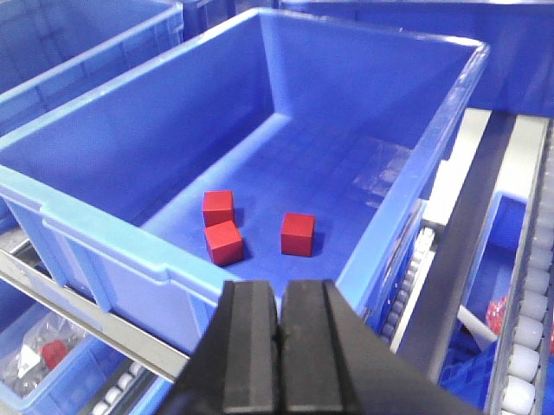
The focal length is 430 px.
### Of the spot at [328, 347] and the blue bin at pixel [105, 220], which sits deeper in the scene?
the blue bin at pixel [105, 220]

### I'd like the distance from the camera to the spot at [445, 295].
about 43.6 cm

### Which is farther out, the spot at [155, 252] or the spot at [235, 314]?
the spot at [155, 252]

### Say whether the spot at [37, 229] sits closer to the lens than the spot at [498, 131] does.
yes

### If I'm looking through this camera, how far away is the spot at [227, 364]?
about 7.9 cm

